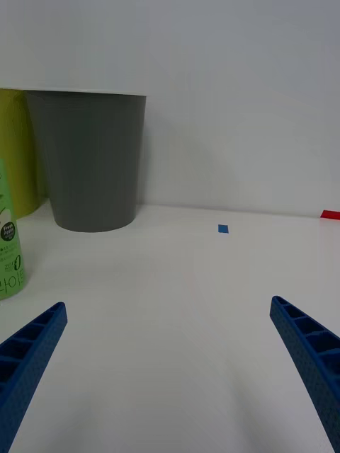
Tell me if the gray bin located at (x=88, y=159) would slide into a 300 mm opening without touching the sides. Yep.
